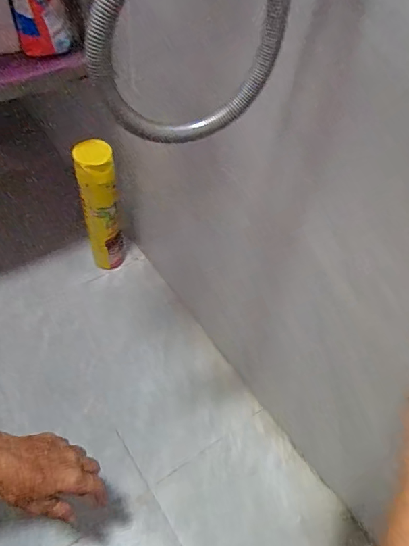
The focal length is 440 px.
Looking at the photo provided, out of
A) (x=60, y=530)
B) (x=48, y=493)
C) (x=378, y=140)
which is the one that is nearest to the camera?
(x=48, y=493)

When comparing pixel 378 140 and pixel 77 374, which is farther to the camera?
pixel 77 374

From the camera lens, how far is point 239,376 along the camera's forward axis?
2.596 ft

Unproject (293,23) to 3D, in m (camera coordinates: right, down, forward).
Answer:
(0.070, -0.196, 0.342)

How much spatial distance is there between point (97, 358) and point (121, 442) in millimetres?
158

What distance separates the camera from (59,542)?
2.042ft

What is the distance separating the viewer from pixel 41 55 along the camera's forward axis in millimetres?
615

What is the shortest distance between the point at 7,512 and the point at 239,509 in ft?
1.123

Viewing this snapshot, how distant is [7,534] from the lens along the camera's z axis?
2.034ft

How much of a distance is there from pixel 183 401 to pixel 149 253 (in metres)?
0.321

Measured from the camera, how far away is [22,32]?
0.579 meters

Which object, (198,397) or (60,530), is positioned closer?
(60,530)

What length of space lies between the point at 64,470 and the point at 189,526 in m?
0.304

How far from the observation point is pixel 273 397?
2.502 feet

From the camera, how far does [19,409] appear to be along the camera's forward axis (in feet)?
2.370

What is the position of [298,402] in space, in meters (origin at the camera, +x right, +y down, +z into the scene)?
(0.160, 0.220, 0.741)

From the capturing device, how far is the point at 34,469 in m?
0.416

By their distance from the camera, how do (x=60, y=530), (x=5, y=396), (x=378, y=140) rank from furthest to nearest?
(x=5, y=396), (x=60, y=530), (x=378, y=140)

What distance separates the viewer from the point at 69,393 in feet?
2.475

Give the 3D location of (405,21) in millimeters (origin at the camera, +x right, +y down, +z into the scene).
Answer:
(166, -208, 360)

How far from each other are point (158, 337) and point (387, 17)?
621 millimetres

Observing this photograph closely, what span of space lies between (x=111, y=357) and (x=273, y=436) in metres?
0.319

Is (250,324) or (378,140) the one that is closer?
(378,140)
